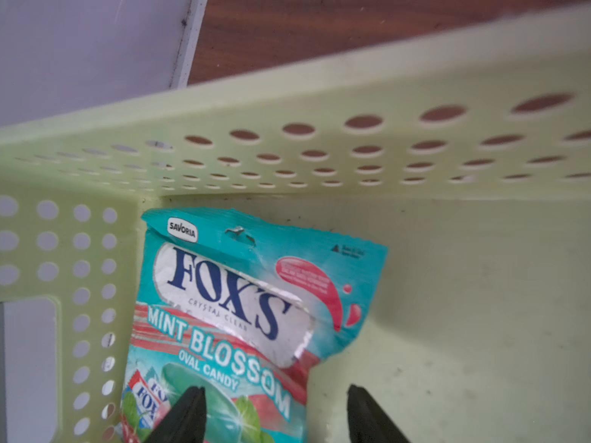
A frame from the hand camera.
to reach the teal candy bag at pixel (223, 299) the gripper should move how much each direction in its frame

2.3 centimeters left / 0.9 centimeters up / 3.5 centimeters forward

